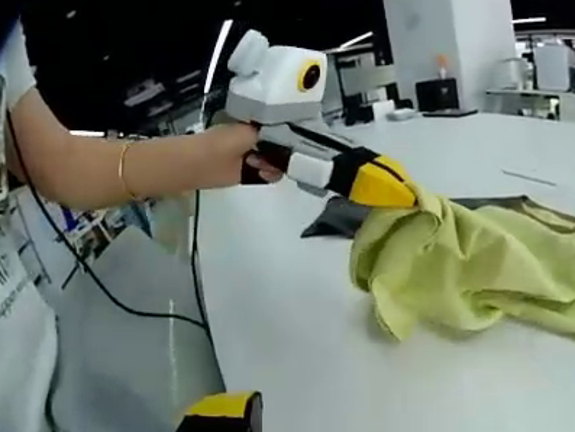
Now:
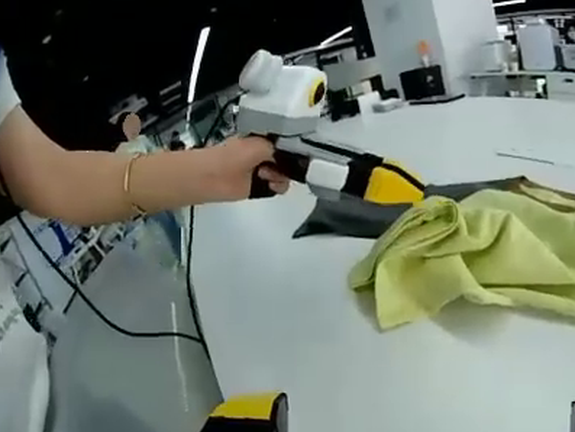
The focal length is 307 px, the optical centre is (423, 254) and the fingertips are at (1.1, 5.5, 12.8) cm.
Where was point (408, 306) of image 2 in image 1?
[402, 310]
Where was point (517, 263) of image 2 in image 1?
[510, 276]
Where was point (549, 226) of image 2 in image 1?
[545, 245]
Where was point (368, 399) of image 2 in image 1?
[358, 395]
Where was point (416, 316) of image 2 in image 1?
[408, 320]
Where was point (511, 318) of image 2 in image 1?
[500, 327]
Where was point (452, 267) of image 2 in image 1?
[443, 274]
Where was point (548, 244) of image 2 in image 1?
[542, 261]
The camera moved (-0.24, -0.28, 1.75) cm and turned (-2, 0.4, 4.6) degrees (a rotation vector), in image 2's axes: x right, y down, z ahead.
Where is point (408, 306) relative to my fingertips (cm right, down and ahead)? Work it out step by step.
In image 1: (402, 310)
Lens distortion: small
Without the rotation = (402, 310) rotated by (2, -0.4, -4.6) degrees = (404, 301)
Disparity in y = 301 - 306 = -5 px, too small to triangulate
Estimated depth ≈ 26.8 cm
Right of the camera = (x - centre x) × depth / focal length = (408 - 423) × 26.8 / 307 = -1.3 cm
Down from the camera = (y - centre y) × depth / focal length = (306 - 254) × 26.8 / 307 = 4.5 cm
Offset = (right, down, depth) - fingertips = (-1.3, 4.5, 26.8) - (1.1, 5.5, 12.8) = (-2.4, -1.0, 14.0) cm
If I closed now, would that point be between the fingertips? no
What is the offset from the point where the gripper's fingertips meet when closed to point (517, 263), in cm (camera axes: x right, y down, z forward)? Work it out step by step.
In image 1: (510, 276)
Lens distortion: small
Without the rotation = (510, 276) rotated by (2, -0.4, -4.6) degrees = (509, 258)
Disparity in x = 509 - 517 = -8 px, too small to triangulate
Estimated depth ≈ 25.9 cm
Right of the camera ≈ 8.2 cm
Down from the camera ≈ 0.8 cm
Offset = (right, down, depth) - fingertips = (8.2, 0.8, 25.9) - (1.1, 5.5, 12.8) = (7.1, -4.7, 13.1) cm
If I closed now, would that point be between the fingertips? no
